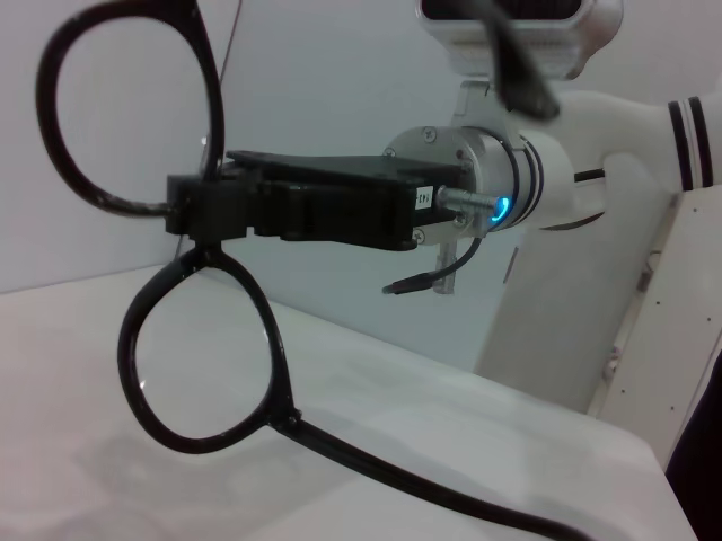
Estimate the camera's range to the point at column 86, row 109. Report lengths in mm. around 598 millimetres
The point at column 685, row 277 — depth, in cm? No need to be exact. around 169 centimetres
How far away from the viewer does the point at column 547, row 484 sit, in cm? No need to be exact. around 55 centimetres
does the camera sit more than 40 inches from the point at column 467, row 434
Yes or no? no
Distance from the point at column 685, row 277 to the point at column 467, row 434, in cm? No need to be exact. around 130 centimetres
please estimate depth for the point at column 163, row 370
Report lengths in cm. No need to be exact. around 53 centimetres
